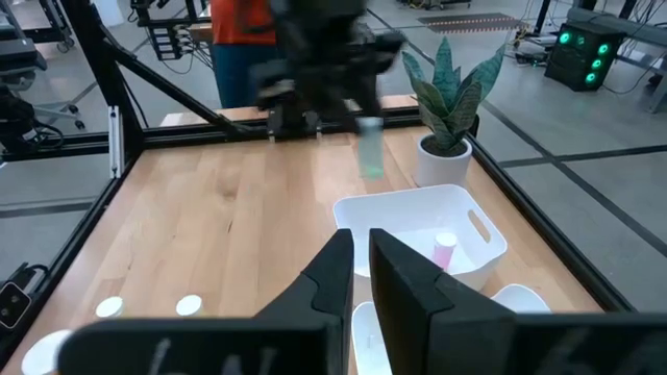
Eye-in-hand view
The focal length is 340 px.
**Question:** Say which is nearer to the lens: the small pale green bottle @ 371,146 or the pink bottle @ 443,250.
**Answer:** The small pale green bottle is in front.

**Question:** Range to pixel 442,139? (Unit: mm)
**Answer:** Somewhere near 567 mm.

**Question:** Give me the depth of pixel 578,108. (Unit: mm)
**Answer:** Its depth is about 2774 mm.

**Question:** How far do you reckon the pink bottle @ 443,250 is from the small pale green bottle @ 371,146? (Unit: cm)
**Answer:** ~17.8 cm

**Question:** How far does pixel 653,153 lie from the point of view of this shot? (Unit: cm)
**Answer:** Estimated at 220.3 cm.

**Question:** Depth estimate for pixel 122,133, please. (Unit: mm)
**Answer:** I'd estimate 703 mm.

